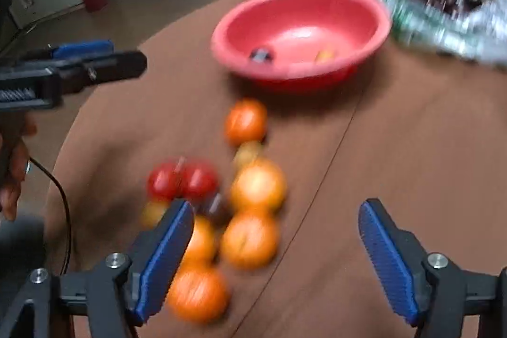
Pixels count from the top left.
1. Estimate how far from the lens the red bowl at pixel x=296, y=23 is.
About 36.4 cm
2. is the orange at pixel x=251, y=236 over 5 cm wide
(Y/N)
N
